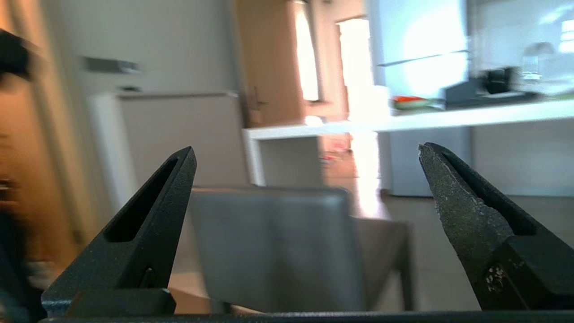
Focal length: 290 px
The image puts the point at (95, 174) at a depth of 1.9 m.
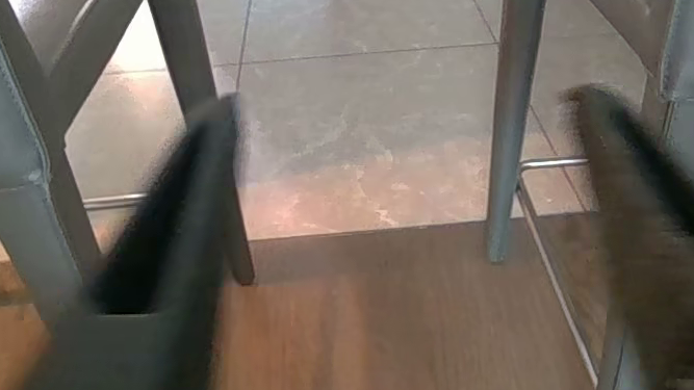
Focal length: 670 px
The image puts the point at (226, 57) at a depth of 1.6 m.
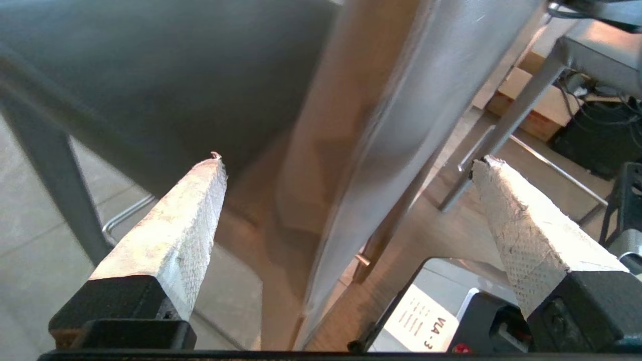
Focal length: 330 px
The image puts the point at (408, 326) at a depth of 0.5 m.
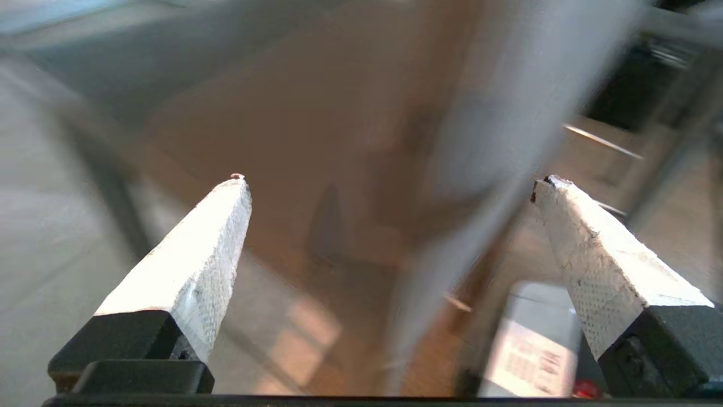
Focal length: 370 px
The image puts the point at (26, 324) at a depth of 0.8 m.
